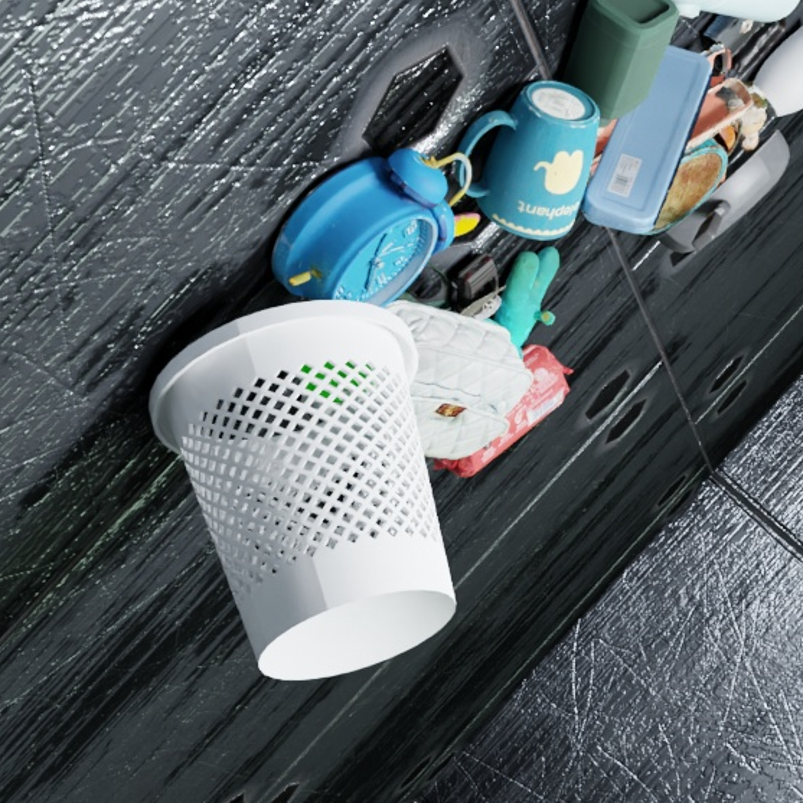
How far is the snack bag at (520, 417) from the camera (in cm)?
140.6
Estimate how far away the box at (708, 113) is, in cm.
119.1
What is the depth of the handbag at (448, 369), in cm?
113.9
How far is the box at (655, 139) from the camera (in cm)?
111.7
